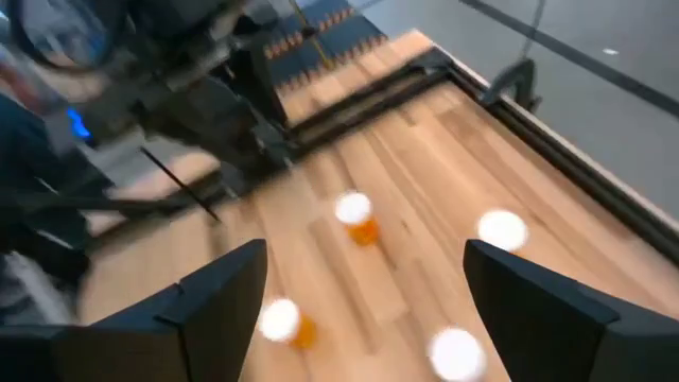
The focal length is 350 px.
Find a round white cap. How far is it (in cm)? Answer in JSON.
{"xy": [279, 318], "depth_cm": 37.0}
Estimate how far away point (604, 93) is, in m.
1.497
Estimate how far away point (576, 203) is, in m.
0.407
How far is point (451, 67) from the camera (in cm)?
59.0
